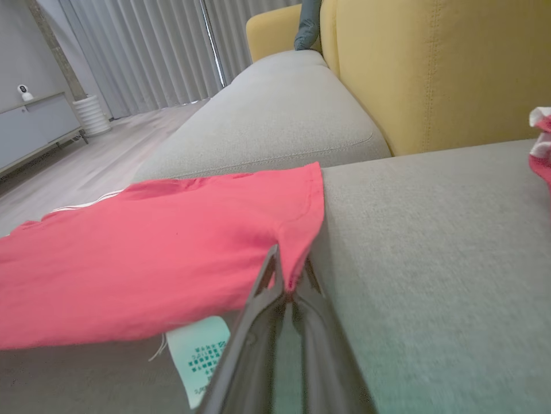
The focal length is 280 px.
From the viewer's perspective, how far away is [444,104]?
425 millimetres

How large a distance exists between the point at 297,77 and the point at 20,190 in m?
2.146

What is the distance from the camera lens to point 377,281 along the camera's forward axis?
17.5cm

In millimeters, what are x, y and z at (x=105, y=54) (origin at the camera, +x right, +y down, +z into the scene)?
(-2015, -1797, 3506)

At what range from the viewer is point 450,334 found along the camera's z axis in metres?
0.137

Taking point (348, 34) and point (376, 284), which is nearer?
point (376, 284)

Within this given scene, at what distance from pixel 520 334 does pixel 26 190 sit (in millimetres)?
2648

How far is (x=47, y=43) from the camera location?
280.5 centimetres

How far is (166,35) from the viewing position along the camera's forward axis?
11.034 ft

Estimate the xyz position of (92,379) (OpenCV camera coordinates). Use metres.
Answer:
(-0.110, 0.103, 0.162)

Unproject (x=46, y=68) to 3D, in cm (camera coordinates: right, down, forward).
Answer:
(-231.2, -139.8, 295.5)

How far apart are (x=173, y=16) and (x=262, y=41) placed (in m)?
1.430

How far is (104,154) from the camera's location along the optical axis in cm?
232.6

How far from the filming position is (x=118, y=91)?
12.194ft

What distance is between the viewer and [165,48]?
3.428 meters

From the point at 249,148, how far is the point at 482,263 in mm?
467

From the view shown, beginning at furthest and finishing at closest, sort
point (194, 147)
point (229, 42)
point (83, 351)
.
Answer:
1. point (229, 42)
2. point (194, 147)
3. point (83, 351)

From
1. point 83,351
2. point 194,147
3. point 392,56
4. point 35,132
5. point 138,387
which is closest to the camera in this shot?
point 138,387

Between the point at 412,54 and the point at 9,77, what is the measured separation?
3.459 meters

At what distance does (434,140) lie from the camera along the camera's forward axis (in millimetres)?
456

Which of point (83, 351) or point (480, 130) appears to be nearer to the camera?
point (83, 351)

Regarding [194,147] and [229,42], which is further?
[229,42]

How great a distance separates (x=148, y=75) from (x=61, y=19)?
3.401 ft
